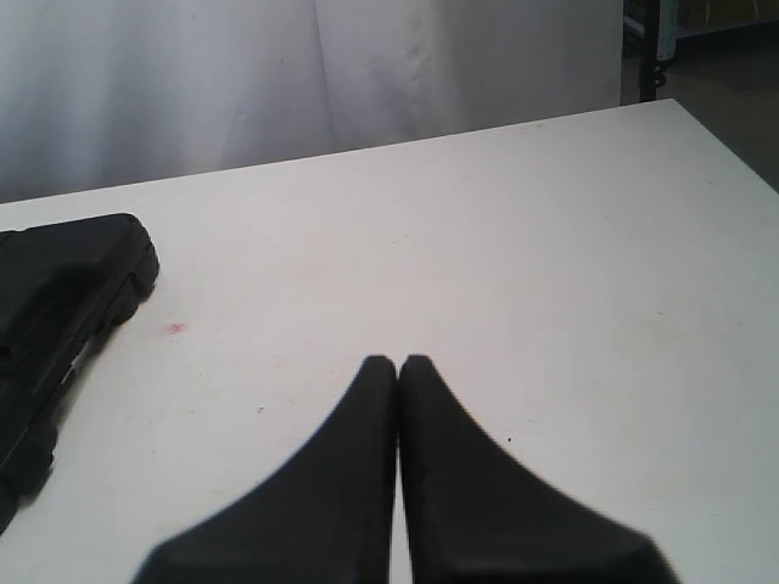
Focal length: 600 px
**Question:** left or right to line up w/ the case at pixel x=55, y=298?
**Answer:** left

**Question:** Need depth of the case at pixel x=55, y=298 from the camera.
**Answer:** ~17.5 in

